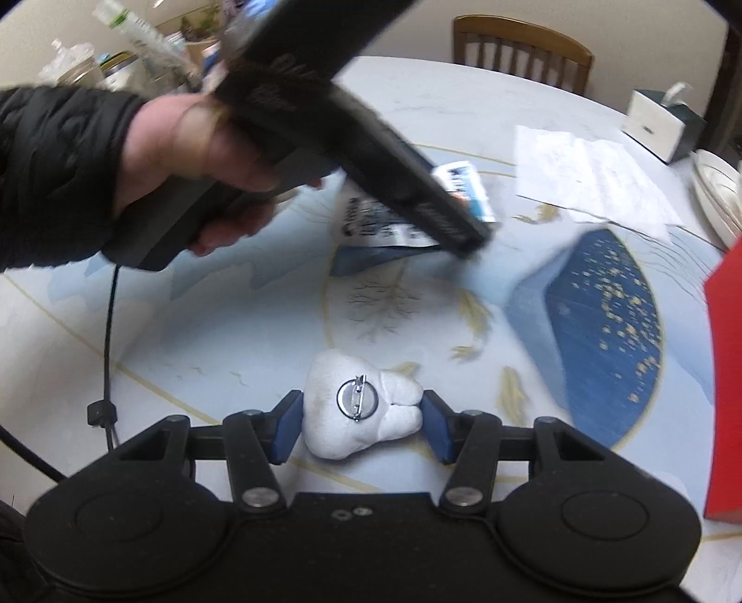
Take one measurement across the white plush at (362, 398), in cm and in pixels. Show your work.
Physical size ≈ 3.8 cm
Edges: (361, 450), (364, 360)
Size in the image = √((364 − 361)² + (450 − 360)²) = 90 px
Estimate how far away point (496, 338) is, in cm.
19.5
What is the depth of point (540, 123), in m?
0.34
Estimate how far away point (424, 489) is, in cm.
15.4
